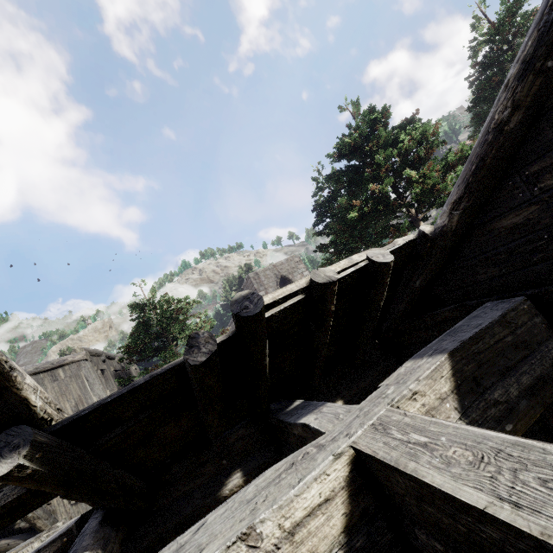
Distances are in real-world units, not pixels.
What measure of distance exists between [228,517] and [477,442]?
1.43m

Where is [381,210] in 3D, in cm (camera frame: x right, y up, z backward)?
(349, 220, -919)

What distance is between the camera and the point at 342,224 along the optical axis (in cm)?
1067

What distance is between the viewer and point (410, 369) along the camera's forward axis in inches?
91.9

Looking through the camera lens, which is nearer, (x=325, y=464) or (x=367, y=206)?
(x=325, y=464)

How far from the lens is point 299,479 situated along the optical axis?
5.40ft

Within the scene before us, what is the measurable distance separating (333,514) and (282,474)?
35 cm

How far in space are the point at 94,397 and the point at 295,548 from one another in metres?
11.7

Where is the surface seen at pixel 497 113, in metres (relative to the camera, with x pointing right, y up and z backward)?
(2.05, 1.51, -2.57)

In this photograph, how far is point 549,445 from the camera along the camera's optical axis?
1052 mm

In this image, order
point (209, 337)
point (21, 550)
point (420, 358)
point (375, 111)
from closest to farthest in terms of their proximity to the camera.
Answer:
point (209, 337) → point (420, 358) → point (21, 550) → point (375, 111)

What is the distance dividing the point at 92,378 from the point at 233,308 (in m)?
11.4

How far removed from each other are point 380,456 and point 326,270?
1.71 metres

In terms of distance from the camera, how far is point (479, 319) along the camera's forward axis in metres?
2.68

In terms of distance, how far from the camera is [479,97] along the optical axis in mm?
15023

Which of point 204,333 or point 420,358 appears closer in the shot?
point 204,333

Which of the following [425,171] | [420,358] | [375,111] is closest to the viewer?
[420,358]

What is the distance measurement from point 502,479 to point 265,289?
2593cm

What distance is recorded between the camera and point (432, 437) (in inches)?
55.7

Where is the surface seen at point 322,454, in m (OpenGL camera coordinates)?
(0.29, -1.14, -1.76)

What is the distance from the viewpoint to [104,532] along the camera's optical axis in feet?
8.30

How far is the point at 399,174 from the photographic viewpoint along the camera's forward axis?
35.3ft

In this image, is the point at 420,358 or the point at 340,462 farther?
the point at 420,358
